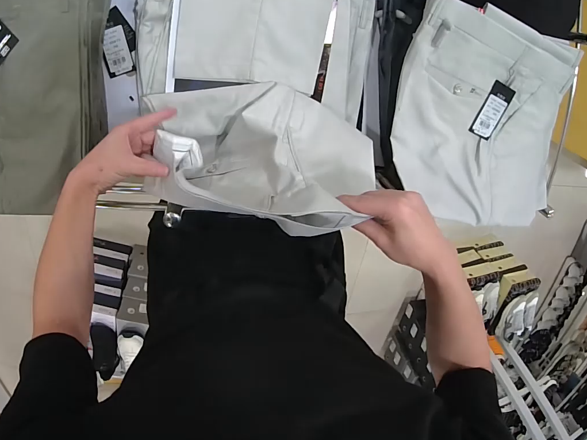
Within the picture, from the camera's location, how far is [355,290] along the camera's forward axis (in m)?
1.74

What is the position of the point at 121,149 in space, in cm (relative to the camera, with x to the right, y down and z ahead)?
(-20.1, -8.1, 37.6)

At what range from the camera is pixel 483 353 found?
36.9 centimetres

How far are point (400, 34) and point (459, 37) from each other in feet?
0.41

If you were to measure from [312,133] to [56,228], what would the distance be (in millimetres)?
358

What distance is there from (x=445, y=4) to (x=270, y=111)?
294 millimetres

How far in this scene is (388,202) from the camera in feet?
1.15

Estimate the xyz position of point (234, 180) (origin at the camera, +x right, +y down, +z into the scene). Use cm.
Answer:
(-7.3, -4.9, 43.0)

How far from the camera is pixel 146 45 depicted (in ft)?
1.42

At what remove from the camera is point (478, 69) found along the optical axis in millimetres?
461

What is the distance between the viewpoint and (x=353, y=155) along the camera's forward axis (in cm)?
49.6

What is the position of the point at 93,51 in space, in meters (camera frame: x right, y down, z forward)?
(-0.269, -0.228, 0.385)

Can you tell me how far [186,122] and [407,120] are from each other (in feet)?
1.11

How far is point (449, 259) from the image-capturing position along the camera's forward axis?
358 millimetres

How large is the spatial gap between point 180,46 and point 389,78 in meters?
0.34

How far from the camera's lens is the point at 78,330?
337 millimetres

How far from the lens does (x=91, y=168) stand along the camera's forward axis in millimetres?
361

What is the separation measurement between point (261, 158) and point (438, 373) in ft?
1.21
